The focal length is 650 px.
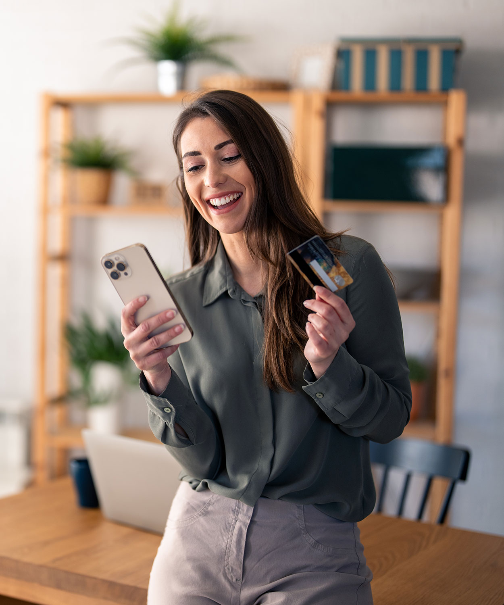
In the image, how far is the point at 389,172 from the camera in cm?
261

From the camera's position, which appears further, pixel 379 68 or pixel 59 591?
pixel 379 68

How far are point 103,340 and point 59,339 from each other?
50 centimetres

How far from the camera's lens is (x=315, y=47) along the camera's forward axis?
109 inches

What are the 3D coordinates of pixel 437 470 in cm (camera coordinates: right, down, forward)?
(47, 43, 167)

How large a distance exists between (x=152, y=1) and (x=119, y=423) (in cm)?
202

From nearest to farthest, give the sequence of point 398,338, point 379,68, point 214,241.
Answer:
point 398,338 < point 214,241 < point 379,68

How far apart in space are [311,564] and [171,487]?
402 millimetres

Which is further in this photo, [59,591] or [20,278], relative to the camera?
[20,278]

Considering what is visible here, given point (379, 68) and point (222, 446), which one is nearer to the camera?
point (222, 446)

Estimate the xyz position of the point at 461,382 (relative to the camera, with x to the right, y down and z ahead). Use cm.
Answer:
(92, 35, 288)

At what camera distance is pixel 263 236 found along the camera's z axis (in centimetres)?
123

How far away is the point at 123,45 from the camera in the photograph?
10.5 feet

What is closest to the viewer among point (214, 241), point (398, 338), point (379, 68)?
point (398, 338)

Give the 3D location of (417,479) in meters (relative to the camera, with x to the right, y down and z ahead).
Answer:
(0.75, 0.80, 2.95)

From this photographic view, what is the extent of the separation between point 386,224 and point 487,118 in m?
0.61

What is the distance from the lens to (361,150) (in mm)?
2596

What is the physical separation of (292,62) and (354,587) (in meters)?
2.35

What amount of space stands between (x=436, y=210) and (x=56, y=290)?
6.24ft

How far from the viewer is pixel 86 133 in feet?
10.7

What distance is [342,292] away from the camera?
1.14m

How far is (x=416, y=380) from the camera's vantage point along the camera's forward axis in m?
2.74

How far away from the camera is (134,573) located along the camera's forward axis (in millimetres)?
1156
